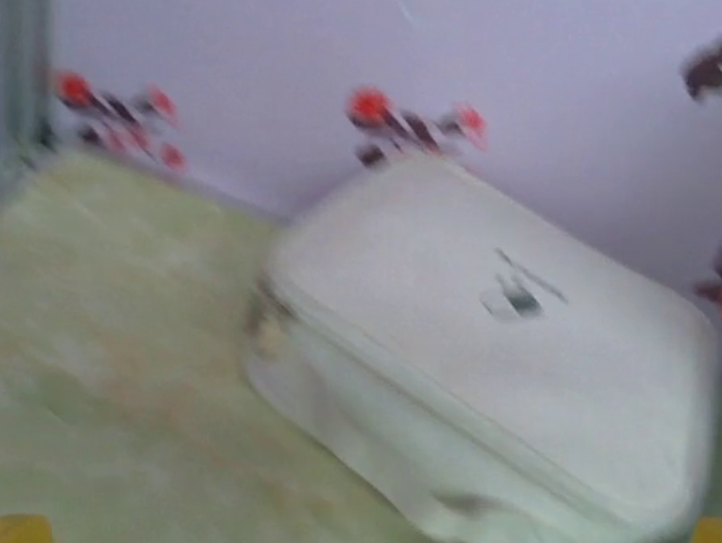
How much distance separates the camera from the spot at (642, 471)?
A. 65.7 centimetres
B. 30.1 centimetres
B
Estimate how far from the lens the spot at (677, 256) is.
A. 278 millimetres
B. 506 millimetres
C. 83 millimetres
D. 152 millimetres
B
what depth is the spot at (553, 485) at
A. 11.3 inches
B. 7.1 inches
A
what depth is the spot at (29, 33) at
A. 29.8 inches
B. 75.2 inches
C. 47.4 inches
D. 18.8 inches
D
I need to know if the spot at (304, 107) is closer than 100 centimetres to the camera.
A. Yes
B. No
A
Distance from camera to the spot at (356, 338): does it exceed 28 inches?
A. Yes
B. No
B
